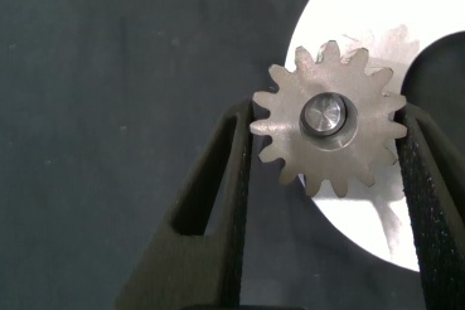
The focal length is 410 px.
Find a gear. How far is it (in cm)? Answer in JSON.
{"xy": [329, 126], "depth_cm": 12.0}
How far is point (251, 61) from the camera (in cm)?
15.8
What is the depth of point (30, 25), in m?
0.162
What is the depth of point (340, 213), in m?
0.155
